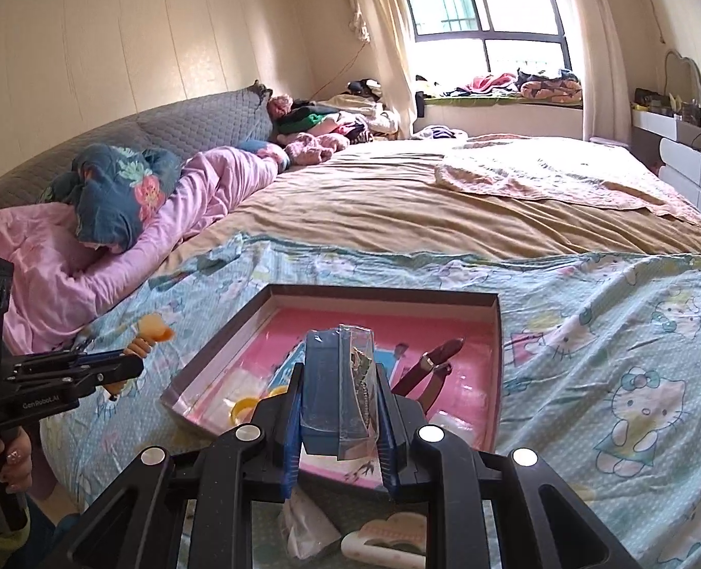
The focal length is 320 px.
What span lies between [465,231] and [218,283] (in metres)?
0.47

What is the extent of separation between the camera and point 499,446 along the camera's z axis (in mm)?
203

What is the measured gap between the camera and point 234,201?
1054 millimetres

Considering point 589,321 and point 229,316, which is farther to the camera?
point 229,316

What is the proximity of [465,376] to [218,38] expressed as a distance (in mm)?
2578

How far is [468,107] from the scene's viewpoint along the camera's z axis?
227.0cm

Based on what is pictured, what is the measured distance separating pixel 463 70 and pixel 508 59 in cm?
51.9

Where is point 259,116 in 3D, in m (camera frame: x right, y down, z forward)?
(-0.618, -1.172, 1.887)

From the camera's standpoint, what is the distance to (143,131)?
48.70 inches

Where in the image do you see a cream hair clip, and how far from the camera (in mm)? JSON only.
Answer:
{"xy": [393, 543], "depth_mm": 143}

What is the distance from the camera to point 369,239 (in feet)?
1.93

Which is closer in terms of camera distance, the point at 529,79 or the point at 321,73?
the point at 529,79

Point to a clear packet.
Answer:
[306,528]

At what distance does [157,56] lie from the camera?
128.2 cm

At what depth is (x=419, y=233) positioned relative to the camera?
57.1 cm

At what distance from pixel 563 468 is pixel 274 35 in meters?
3.17

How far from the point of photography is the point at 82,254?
21.32 inches

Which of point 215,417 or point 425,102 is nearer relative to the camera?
point 215,417

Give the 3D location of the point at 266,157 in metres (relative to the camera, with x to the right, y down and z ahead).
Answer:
(-0.378, -0.585, 1.323)
